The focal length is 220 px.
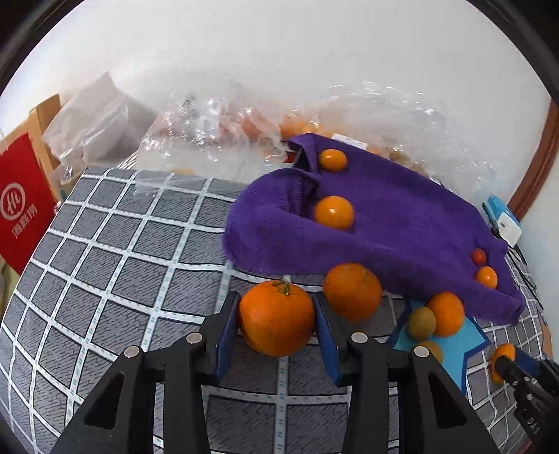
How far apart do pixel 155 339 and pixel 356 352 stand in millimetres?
109

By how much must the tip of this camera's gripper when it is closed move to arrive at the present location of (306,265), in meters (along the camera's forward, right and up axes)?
(0.016, 0.021, 0.019)

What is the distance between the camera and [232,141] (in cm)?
23.2

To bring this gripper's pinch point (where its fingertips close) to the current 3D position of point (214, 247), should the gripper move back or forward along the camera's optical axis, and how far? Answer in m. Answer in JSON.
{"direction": "forward", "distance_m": 0.026}

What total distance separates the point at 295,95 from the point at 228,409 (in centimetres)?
44.7

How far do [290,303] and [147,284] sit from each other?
0.100 metres

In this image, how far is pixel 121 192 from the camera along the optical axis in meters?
0.172

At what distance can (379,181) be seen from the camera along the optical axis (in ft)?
0.907

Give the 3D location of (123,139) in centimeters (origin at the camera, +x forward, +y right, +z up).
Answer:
(31.5, -30.5, 20.5)

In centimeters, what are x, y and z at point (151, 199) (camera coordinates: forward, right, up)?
(17.6, -11.7, 4.1)

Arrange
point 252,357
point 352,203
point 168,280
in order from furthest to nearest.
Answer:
point 352,203, point 168,280, point 252,357

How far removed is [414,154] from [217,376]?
425mm

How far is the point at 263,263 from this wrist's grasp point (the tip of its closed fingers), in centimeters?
2.7

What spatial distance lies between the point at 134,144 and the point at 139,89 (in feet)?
0.491

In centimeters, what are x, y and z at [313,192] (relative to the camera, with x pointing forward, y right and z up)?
(19.8, 3.6, 4.7)

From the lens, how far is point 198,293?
0.431ft

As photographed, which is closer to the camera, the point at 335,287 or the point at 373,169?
the point at 335,287

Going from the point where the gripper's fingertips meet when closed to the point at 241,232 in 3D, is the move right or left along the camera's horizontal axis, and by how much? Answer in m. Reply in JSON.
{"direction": "left", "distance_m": 0.023}

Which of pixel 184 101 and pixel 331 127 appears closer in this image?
pixel 184 101

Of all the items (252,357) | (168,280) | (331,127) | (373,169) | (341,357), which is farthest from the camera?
(331,127)

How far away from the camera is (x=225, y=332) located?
8.2 centimetres

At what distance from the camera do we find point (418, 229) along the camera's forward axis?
0.220 m

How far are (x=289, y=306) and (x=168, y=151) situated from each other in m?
0.217

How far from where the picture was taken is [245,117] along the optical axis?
9.69 inches

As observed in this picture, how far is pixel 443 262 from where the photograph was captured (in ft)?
0.615

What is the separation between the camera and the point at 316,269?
0.491 ft

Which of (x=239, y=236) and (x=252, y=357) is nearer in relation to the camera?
(x=252, y=357)
